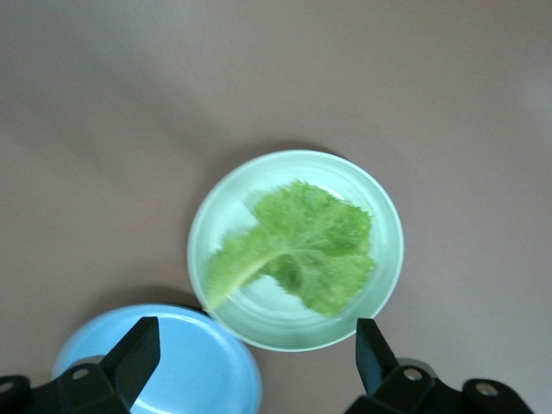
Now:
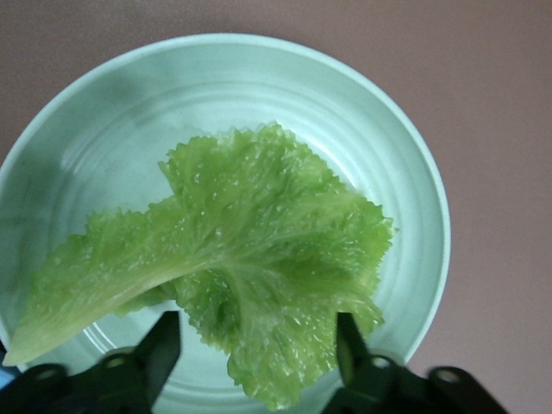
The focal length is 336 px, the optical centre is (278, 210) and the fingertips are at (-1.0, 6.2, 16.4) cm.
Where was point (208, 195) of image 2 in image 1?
[275, 221]
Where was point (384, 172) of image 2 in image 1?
[357, 189]
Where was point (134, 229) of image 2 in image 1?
[244, 243]
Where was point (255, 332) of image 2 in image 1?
[310, 280]
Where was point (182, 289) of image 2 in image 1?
[271, 267]
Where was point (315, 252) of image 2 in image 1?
[332, 237]
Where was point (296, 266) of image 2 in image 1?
[324, 245]
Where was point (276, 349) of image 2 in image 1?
[322, 288]
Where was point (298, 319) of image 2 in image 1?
[331, 272]
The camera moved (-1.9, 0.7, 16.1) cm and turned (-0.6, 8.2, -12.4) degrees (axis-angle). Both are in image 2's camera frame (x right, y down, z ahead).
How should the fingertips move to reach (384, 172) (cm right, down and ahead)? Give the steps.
In image 1: (357, 189)
Lens distortion: small
Corrected for the turn = (357, 189) rotated by (0.6, -8.2, 12.4) degrees = (311, 198)
Parallax in x = 311 - 384 = -73 px
Pixels from centre = 311 - 278 = 33 px
Depth = (focal length * move right - pixels from centre * move ahead) / parallax = (336 * (-1.9) - 33 * 16.1) / (-73) = (-638.4 - 531.3) / (-73) = -1169.7 / (-73) = 16.0 cm
Right of the camera = (x - centre x) * depth / focal length = (384 - 278) * 16.0 / 336 = 5.0 cm
Down from the camera = (y - centre y) * depth / focal length = (172 - 210) * 16.0 / 336 = -1.8 cm
From the fingertips = (right, down, depth) - fingertips = (5.0, -1.8, 16.0) - (-1.0, 6.2, 16.4) = (6.0, -8.0, -0.4) cm
Between the fingers? no
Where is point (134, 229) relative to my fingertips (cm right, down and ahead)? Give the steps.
In image 1: (244, 243)
Lens distortion: small
Corrected for the turn = (244, 243) rotated by (0.6, -8.2, 12.4) degrees = (189, 227)
Parallax in x = 189 - 134 = 55 px
Pixels from centre = 189 - 278 = -89 px
Depth = (focal length * move right - pixels from centre * move ahead) / parallax = (336 * (-1.9) - (-89) * 16.1) / 55 = (-638.4 - (-1432.9)) / 55 = 794.5 / 55 = 14.4 cm
Right of the camera = (x - centre x) * depth / focal length = (134 - 278) * 14.4 / 336 = -6.2 cm
Down from the camera = (y - centre y) * depth / focal length = (229 - 210) * 14.4 / 336 = 0.8 cm
From the fingertips = (right, down, depth) - fingertips = (-6.2, 0.8, 14.4) - (-1.0, 6.2, 16.4) = (-5.2, -5.4, -2.0) cm
Between the fingers? no
